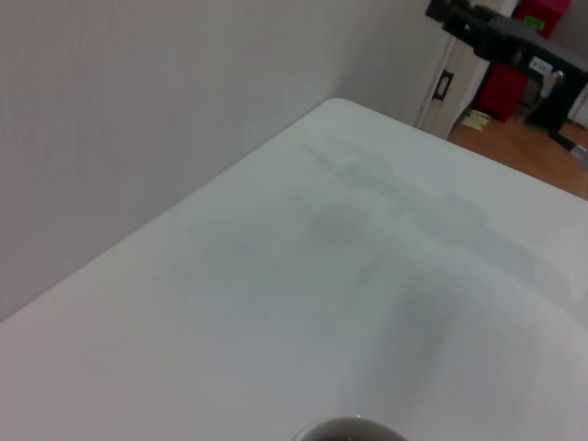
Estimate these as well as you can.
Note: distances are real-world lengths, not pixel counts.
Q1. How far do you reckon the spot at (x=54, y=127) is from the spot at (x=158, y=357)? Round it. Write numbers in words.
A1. Seventeen centimetres.

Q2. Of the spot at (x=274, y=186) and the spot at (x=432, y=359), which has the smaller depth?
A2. The spot at (x=432, y=359).

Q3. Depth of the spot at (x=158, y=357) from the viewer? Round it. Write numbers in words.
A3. Forty centimetres.

